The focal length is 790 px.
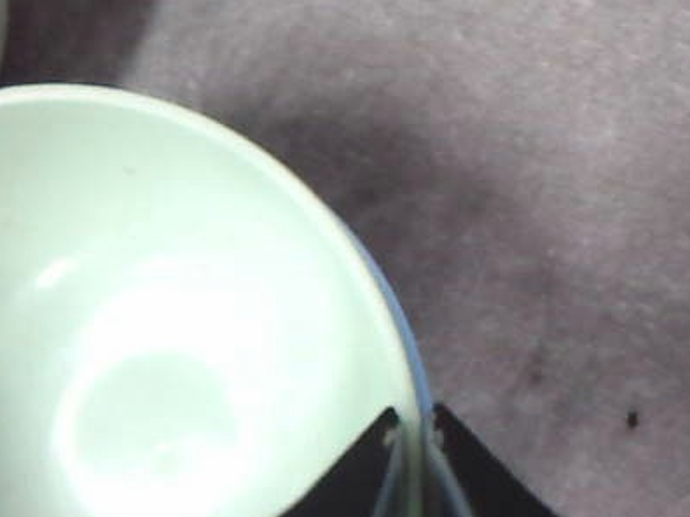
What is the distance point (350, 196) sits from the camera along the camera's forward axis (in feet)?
0.68

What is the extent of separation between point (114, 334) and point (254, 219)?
0.163 feet

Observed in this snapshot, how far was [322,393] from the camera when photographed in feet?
0.56

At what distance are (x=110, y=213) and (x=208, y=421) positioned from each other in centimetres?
5.2

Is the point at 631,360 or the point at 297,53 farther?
the point at 297,53

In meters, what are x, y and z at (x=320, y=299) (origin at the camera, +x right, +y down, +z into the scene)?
(-0.005, 0.009, 0.167)

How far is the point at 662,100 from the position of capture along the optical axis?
0.621 ft

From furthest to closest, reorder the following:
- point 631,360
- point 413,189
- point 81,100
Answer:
point 413,189 → point 631,360 → point 81,100

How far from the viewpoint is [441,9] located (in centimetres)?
20.9

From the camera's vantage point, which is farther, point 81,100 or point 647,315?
point 647,315

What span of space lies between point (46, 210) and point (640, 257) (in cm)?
13.4

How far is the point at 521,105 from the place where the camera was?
0.20 meters

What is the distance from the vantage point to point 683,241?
0.598ft

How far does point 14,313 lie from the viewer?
0.603 ft

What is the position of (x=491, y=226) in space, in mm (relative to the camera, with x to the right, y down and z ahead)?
(37, -8, 196)

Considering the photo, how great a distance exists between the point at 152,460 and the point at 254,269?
0.05 metres

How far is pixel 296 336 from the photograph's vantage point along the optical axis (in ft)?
0.57

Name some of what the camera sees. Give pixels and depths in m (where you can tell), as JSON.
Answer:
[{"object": "blue bowl", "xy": [402, 323]}, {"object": "green bowl", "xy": [121, 385], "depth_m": 0.190}]
